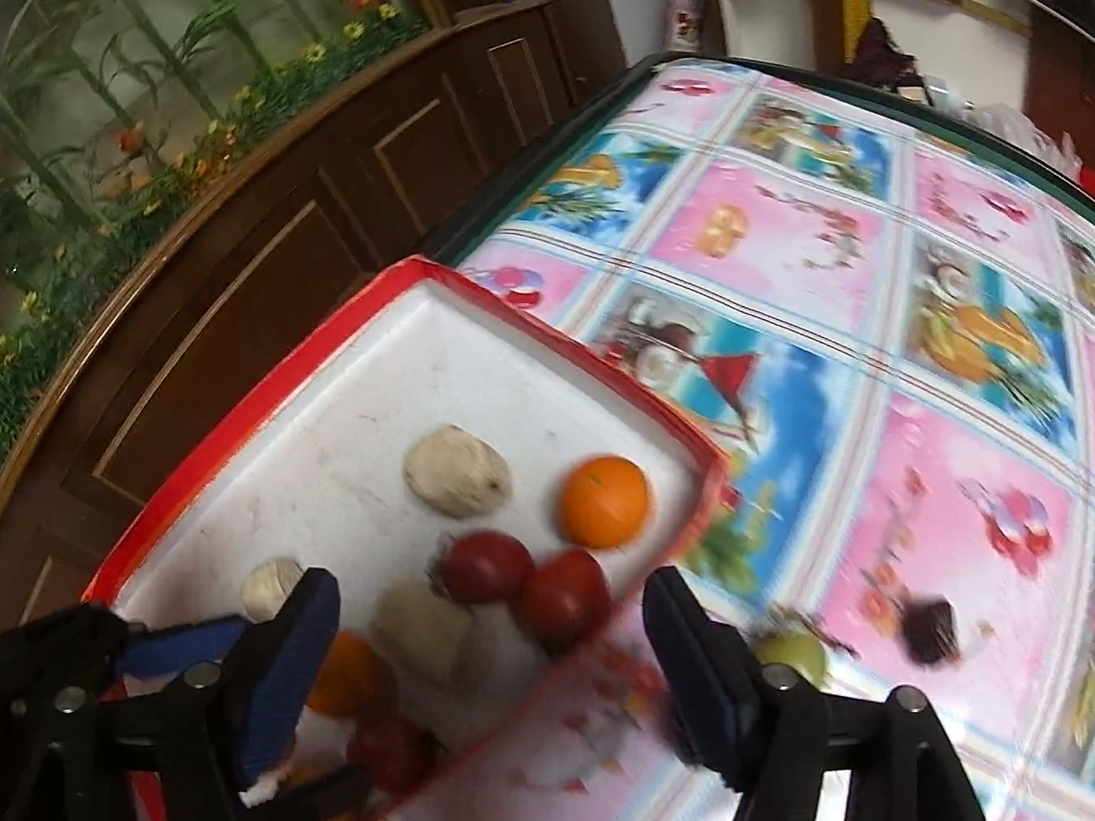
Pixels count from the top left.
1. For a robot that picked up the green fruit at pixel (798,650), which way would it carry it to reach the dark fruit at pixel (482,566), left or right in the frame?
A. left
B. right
A
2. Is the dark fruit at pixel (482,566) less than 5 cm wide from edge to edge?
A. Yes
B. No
A
